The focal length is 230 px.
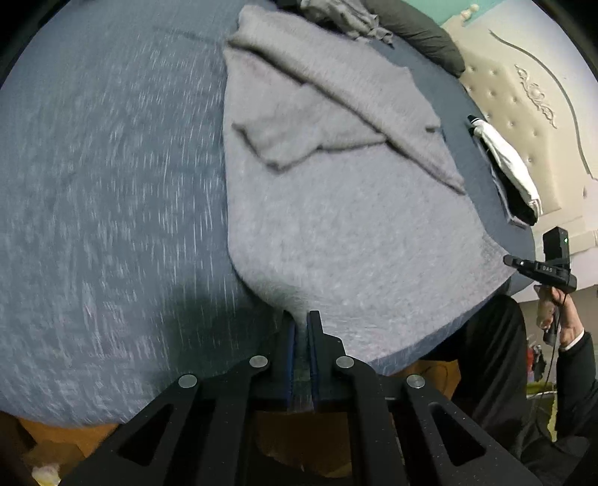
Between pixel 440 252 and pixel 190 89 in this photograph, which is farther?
pixel 440 252

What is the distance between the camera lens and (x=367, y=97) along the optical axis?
293 millimetres

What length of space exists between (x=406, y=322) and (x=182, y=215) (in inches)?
9.41

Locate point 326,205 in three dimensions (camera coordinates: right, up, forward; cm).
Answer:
(2.5, 5.0, 21.9)

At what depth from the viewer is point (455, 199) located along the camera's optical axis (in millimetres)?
351

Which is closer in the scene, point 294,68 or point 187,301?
point 187,301

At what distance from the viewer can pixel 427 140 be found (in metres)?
0.35

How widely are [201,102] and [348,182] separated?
0.602ft

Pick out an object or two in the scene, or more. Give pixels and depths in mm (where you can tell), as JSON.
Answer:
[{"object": "tufted headboard", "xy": [523, 93]}, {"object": "grey knit sweater", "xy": [335, 225], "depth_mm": 218}, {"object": "black-and-white garment", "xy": [504, 164]}, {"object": "crumpled grey garment", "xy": [347, 19]}, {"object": "blue patterned bedspread", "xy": [111, 187], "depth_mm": 136}, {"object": "dark puffy jacket", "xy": [410, 33]}]

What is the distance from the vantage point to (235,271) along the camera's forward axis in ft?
0.56

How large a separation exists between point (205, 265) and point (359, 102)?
301mm

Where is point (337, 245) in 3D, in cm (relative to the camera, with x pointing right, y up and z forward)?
(3.4, 1.1, 21.2)

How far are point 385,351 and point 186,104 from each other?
321mm

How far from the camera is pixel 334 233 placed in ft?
0.70

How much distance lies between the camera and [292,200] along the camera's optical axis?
205mm

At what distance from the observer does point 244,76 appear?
0.684 feet

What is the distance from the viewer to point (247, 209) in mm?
183

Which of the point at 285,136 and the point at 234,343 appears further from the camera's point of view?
the point at 285,136
